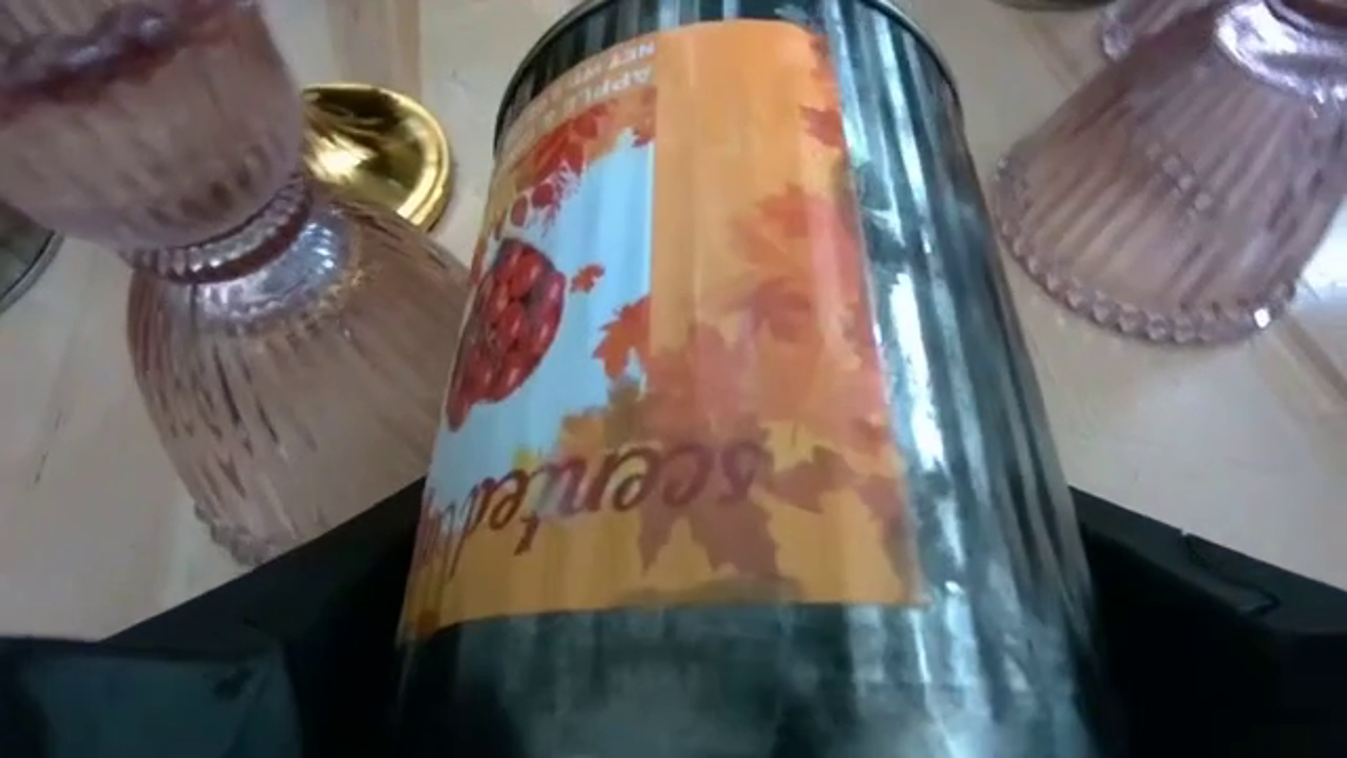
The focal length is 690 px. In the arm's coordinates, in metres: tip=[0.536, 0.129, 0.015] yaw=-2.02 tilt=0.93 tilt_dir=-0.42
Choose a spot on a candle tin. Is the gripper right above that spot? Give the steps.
Candle tin: pixel (727, 337)
Going straight down, the gripper lands at: (737, 491)
Error right in the picture ≈ -0.004 m
Error up in the picture ≈ -0.004 m
Picture right, in the arm's axes = (cos(yaw), sin(yaw)) = (cos(-2.02), sin(-2.02)) = (-0.434, -0.901)
Picture up, in the arm's axes = (-sin(yaw), cos(yaw)) = (0.901, -0.434)
Move = error right · picture right + error up · picture up = -0.004 · (-0.434, -0.901) + (-0.004) · (0.901, -0.434) = (-0.002, 0.005) m
New position = tip + move = (0.536, 0.129) + (-0.002, 0.005) = (0.534, 0.134) m
Distance to move = √((-0.002)² + 0.005²) = 0.005 m
Lined up (within 0.02 m)? 0.005 < 0.02, so yes
